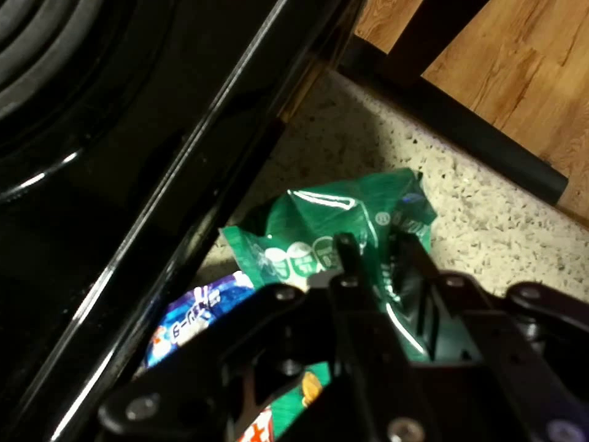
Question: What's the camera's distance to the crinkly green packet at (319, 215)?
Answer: about 6.8in

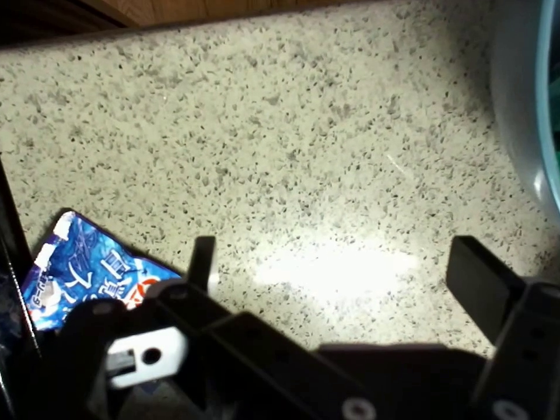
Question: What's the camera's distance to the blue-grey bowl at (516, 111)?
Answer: about 7.5in

